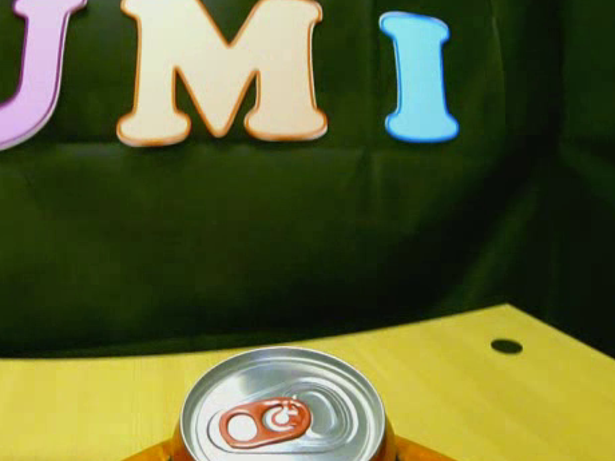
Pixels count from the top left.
How far does the spot at pixel (481, 55) lie from the point of view of this shot? A rough figure will do. ~748 millimeters
Camera distance of the table at (614, 418)? A rough figure will do. ~352 millimeters
The spot at pixel (50, 52) or the spot at pixel (305, 19), which one's closer? The spot at pixel (50, 52)
I want to know how far the table at (614, 418) is from the spot at pixel (412, 246). A rough figure will do. ~508 millimeters
